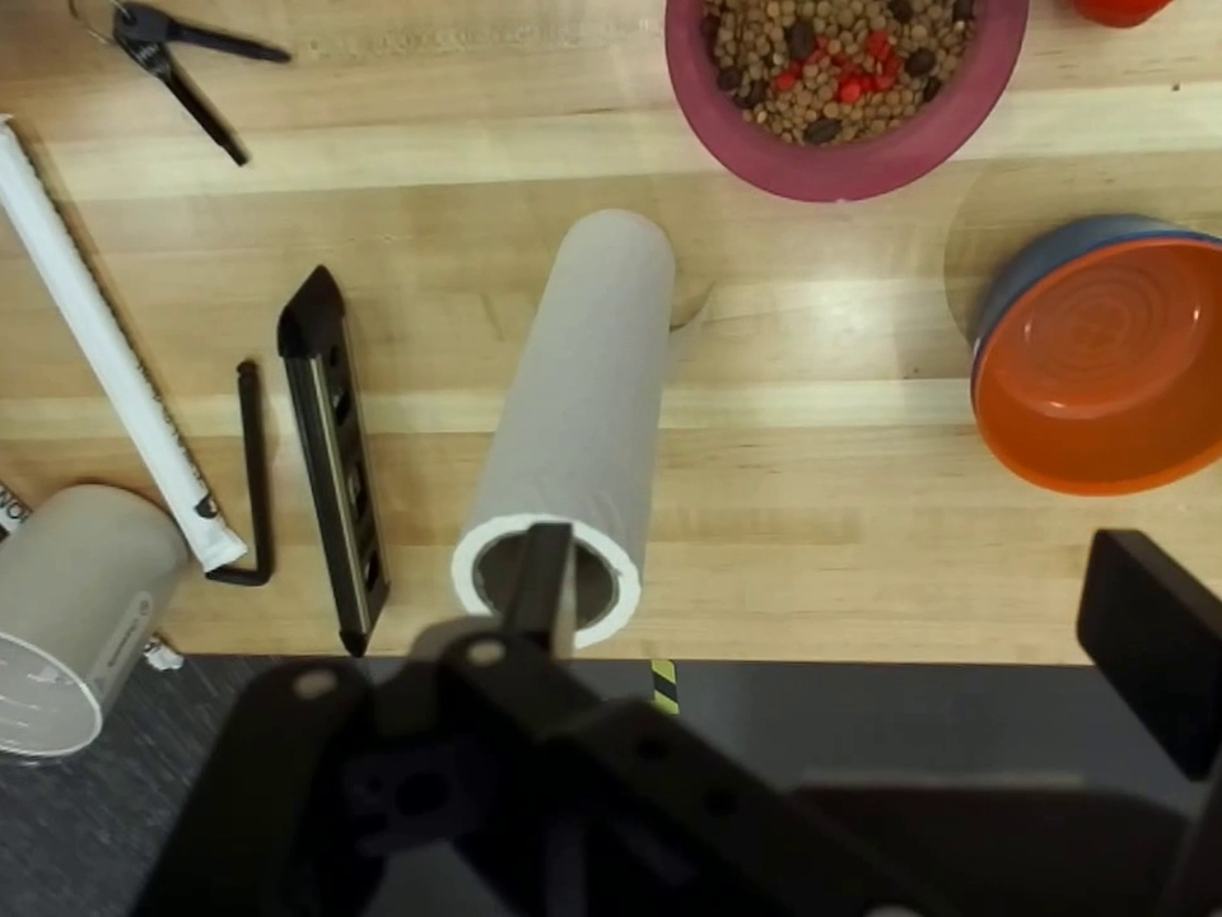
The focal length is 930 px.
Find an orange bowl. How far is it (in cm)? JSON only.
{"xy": [1130, 371], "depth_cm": 41.6}
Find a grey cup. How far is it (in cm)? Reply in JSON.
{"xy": [37, 624], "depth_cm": 44.2}
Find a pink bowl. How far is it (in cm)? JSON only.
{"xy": [825, 172], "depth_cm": 35.5}
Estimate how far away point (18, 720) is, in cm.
50.4
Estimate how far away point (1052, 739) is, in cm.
209.6
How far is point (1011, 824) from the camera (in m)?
0.089
